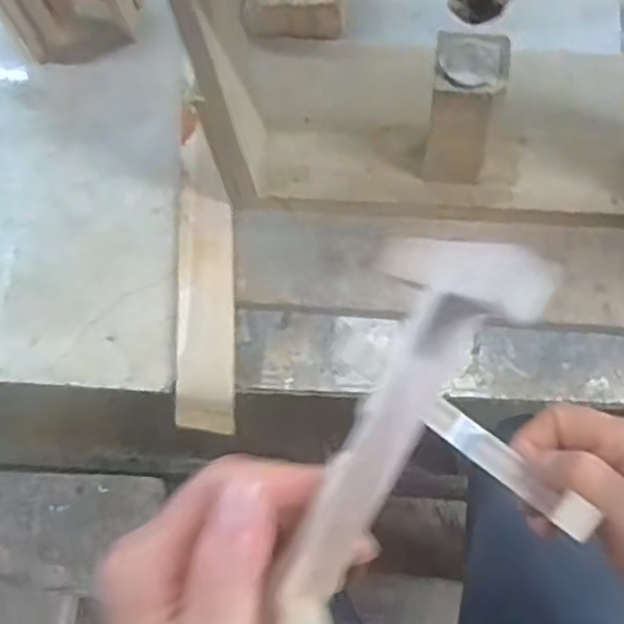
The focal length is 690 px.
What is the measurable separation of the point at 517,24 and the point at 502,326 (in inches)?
13.02

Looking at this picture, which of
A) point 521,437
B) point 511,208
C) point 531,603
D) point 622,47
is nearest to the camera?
point 521,437

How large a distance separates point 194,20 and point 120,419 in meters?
0.998

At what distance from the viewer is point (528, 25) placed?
73.2 centimetres

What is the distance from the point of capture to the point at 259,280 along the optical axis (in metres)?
0.640

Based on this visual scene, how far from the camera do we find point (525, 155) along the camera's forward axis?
2.099 feet

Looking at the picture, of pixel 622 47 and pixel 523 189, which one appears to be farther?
pixel 622 47

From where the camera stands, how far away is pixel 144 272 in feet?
2.194

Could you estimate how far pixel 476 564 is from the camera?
577mm

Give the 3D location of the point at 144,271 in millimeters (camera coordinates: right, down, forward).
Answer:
(-153, -34, 669)

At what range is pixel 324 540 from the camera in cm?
24.1

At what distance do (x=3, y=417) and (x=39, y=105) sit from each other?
0.712 meters

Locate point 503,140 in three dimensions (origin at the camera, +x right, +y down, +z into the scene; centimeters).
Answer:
(18.1, -15.8, 64.9)

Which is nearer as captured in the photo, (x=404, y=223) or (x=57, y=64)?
(x=404, y=223)

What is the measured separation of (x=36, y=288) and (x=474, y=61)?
0.432 meters

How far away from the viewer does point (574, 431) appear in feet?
1.164

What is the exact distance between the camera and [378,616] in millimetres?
1087

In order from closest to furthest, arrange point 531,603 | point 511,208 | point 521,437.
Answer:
point 521,437 < point 531,603 < point 511,208

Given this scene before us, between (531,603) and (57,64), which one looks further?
(57,64)

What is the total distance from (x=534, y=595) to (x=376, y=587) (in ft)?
2.088

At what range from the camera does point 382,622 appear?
1083mm

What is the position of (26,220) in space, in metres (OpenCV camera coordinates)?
(-0.268, -0.082, 0.704)

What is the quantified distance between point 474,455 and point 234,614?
0.613 feet
